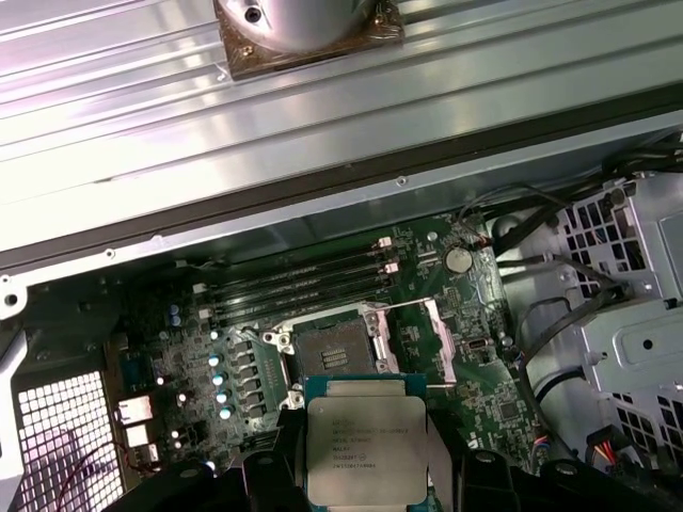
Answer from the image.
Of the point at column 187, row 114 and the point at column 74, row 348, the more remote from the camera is the point at column 187, row 114.
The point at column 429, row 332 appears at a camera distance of 33.2 centimeters.
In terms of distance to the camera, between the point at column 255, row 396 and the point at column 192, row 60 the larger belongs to the point at column 192, row 60.
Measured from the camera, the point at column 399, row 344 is 33.2 centimeters away.
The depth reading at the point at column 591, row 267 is 31.7 centimeters.
